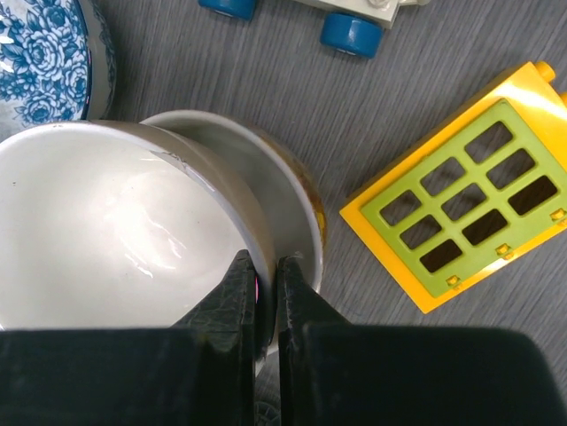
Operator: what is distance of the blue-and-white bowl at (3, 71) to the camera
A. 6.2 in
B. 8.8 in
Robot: B
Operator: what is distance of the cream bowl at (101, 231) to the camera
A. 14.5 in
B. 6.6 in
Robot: B
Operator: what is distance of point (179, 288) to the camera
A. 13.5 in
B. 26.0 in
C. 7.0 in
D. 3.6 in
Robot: C
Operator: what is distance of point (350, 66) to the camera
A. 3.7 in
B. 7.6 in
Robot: B
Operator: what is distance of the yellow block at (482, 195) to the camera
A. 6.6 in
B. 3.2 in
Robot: A
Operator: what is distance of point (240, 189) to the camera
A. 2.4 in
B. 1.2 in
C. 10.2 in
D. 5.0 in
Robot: D
